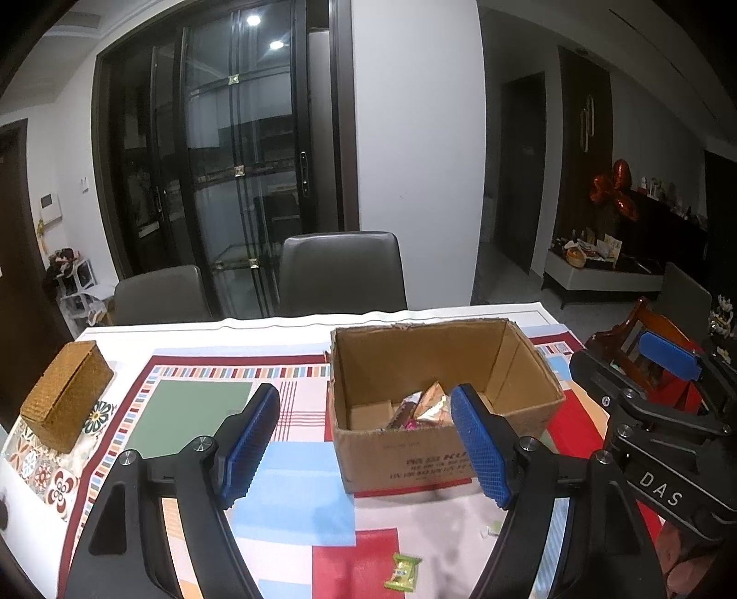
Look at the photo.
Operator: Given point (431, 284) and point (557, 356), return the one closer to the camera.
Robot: That's point (557, 356).
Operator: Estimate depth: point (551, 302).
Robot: Roughly 206 cm from the viewpoint.
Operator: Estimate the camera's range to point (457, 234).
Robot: I'd estimate 129 cm.
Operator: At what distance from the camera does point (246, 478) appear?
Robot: 7 cm or so.
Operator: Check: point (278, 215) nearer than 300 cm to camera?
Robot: yes
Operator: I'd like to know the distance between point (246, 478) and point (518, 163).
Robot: That's roughly 333 cm.
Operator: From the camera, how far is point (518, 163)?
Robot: Close to 241 cm.
